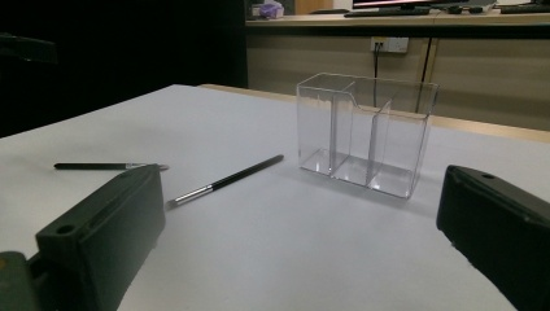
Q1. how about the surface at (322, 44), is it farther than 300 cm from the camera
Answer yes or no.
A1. no

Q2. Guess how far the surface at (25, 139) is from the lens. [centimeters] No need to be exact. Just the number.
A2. 47

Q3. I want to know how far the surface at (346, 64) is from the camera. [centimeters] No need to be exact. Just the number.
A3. 152

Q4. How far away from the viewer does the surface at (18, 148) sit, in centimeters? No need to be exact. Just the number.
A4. 44

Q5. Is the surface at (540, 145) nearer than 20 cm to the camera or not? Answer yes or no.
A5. no

